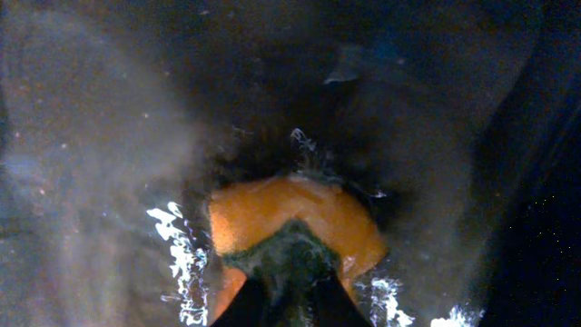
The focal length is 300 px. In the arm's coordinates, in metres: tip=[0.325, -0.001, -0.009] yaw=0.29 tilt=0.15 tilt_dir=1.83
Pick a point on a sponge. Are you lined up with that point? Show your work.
Sponge: at (271, 213)
Where the gripper would land: (289, 268)
Gap right in the image ≈ -0.005 m
Gap up in the image ≈ 0.025 m
Image right, in the arm's axes = (cos(yaw), sin(yaw)) = (cos(0.29), sin(0.29)) = (0.958, 0.286)
Image up, in the arm's axes = (-sin(yaw), cos(yaw)) = (-0.286, 0.958)
Move = gap right · image right + gap up · image up = -0.005 · (0.958, 0.286) + 0.025 · (-0.286, 0.958) = (-0.012, 0.023) m
New position = tip + move = (0.325, -0.001) + (-0.012, 0.023) = (0.313, 0.022) m
Length of the move = √((-0.012)² + 0.023²) = 0.026 m
Lined up (within 0.02 m)? 0.026 ≥ 0.02, so no
